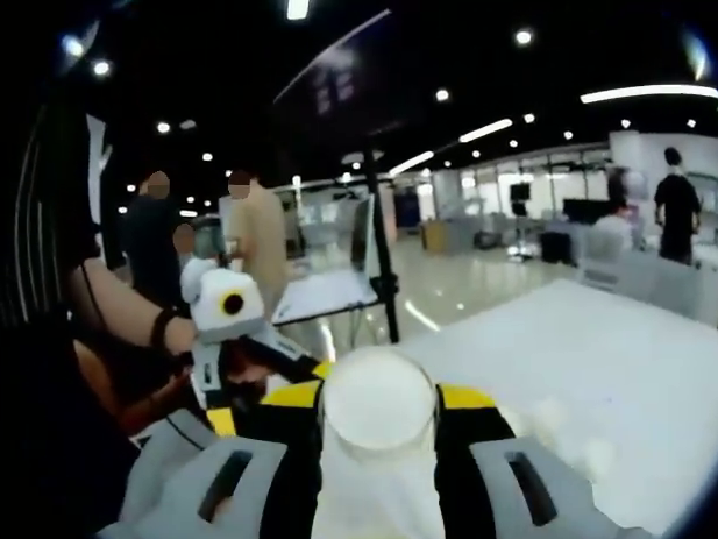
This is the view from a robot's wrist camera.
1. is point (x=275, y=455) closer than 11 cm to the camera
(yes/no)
Yes.
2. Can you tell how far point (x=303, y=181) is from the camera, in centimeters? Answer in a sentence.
I'd say 566 cm.
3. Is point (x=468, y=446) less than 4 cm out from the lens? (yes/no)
No.
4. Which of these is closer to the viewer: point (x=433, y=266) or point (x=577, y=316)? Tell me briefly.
Should be point (x=577, y=316).
